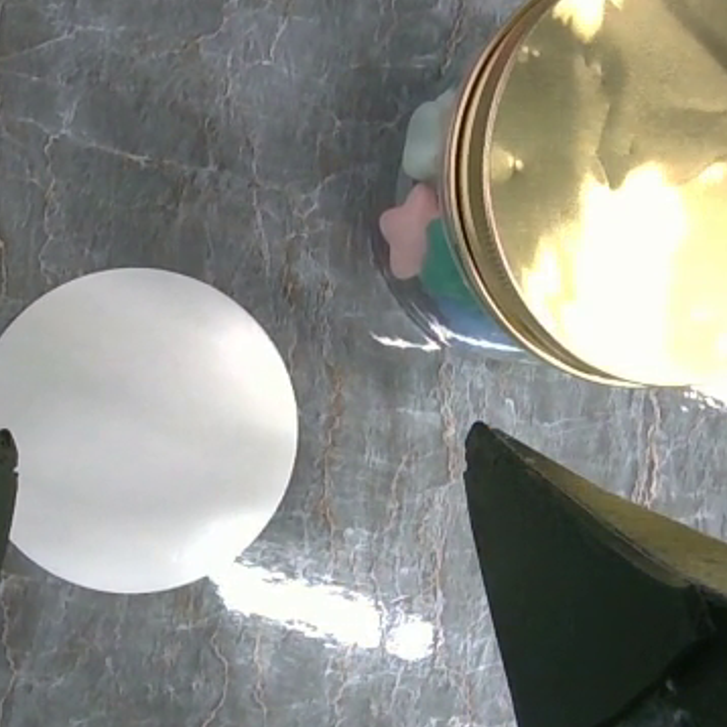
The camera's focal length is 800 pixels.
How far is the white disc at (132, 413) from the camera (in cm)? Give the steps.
Physical size ≈ 8.2 cm
Edges: (79, 277), (198, 579)
Size in the image = √((198 − 79)² + (579 − 277)²) = 325 px
Depth = focal length × physical size ÷ size in the image = 800 × 8.2 ÷ 325 = 20.2 cm
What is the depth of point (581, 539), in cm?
9.6
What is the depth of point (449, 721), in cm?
21.5
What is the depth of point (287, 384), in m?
0.205
